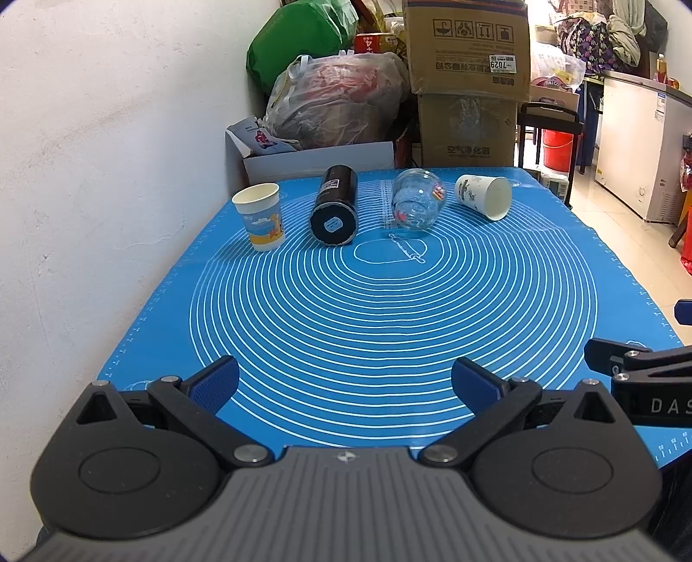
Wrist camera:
point (x=431, y=96) range from camera = 62.9 centimeters
depth reading for point (x=515, y=405) = 7.5 centimeters
point (x=91, y=391) z distance from camera = 7.1 centimeters
